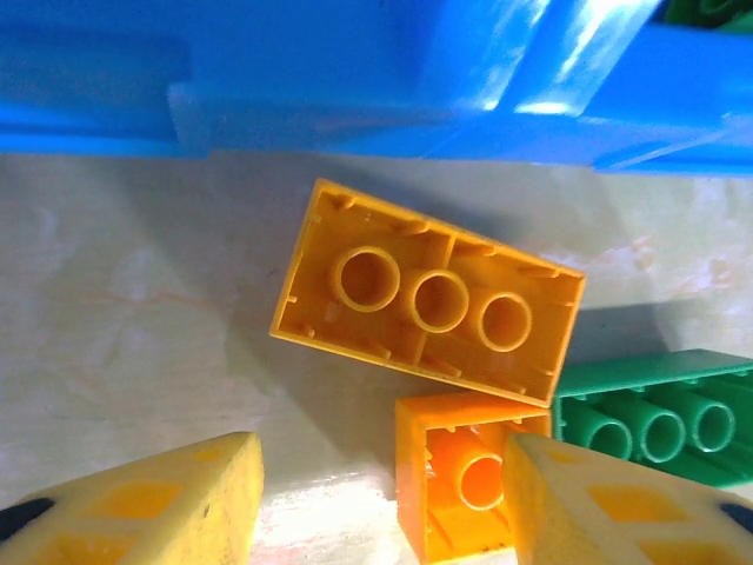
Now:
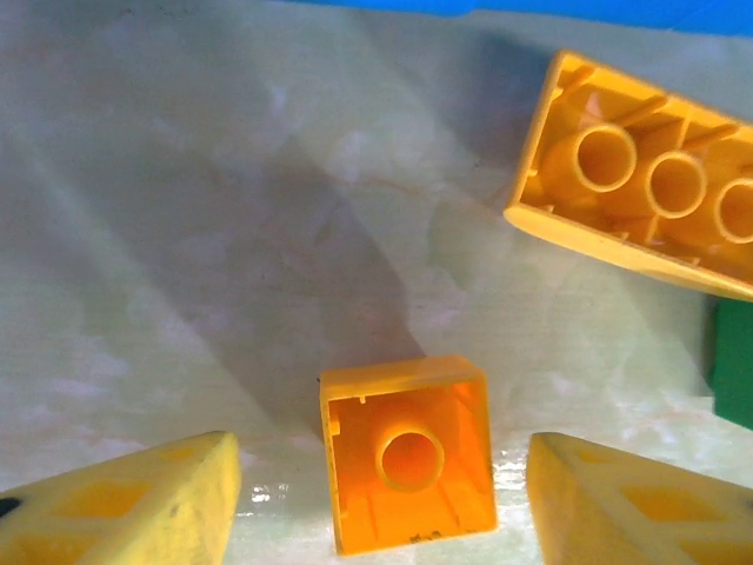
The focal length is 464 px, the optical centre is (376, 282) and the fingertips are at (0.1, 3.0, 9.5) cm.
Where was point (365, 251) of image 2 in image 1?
[159, 367]
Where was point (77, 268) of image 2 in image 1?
out of view
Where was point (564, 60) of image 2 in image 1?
[320, 191]
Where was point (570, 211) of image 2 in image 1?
[340, 329]
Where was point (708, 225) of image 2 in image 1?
[474, 336]
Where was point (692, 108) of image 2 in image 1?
[451, 230]
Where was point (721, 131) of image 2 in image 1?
[483, 248]
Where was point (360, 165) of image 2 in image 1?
[147, 282]
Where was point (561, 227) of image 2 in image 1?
[326, 349]
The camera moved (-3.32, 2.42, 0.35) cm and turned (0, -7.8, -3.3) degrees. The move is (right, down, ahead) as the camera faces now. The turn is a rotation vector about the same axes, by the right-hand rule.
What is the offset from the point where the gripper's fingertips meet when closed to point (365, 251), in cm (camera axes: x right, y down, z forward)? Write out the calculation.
In image 1: (159, 367)
Lens distortion: small
Without the rotation = (159, 367) rotated by (0, 7.8, 3.3) degrees = (228, 352)
Disparity in x = 228 - 365 = -137 px
Pixels from centre = 228 - 376 = -148 px
Depth = (focal length * move right - pixels from centre * move ahead) / disparity = (464 * (-3.32) - (-148) * 0.35) / (-137) = (-1540.48 - (-51.8)) / (-137) = -1488.68 / (-137) = 10.9 cm
Right of the camera = (x - centre x) * depth / focal length = (365 - 376) * 10.9 / 464 = -0.3 cm
Down from the camera = (y - centre y) * depth / focal length = (251 - 282) * 10.9 / 464 = -0.7 cm
Offset = (right, down, depth) - fingertips = (-0.3, -0.7, 10.9) - (0.1, 3.0, 9.5) = (-0.4, -3.7, 1.4) cm
Between the fingers? no
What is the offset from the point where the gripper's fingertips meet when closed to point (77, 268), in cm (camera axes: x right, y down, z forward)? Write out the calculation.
In image 1: out of view, so can't triangulate
Depth by eye ~ 10.0 cm
Right of the camera = (x - centre x) * depth / focal length = (77 - 376) * 10.0 / 464 = -6.4 cm
Down from the camera = (y - centre y) * depth / focal length = (268 - 282) * 10.0 / 464 = -0.3 cm
Offset = (right, down, depth) - fingertips = (-6.4, -0.3, 10.0) - (0.1, 3.0, 9.5) = (-6.5, -3.3, 0.5) cm
Between the fingers? no
